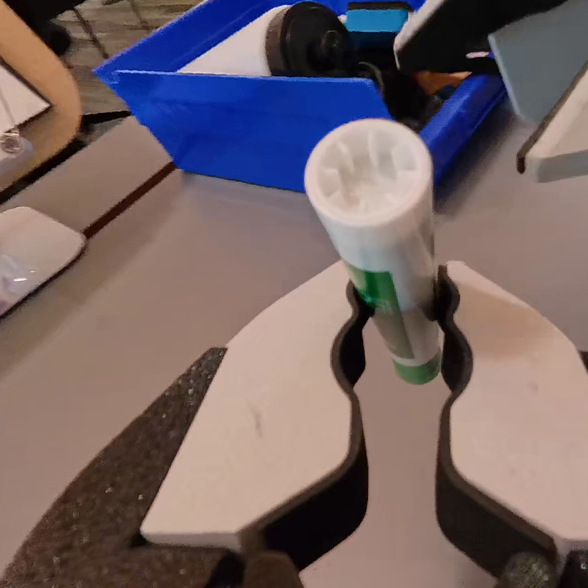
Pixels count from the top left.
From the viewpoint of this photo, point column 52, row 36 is 213.6 centimeters away.
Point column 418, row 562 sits 18.8 centimeters from the camera.
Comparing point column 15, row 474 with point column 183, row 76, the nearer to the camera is point column 15, row 474.
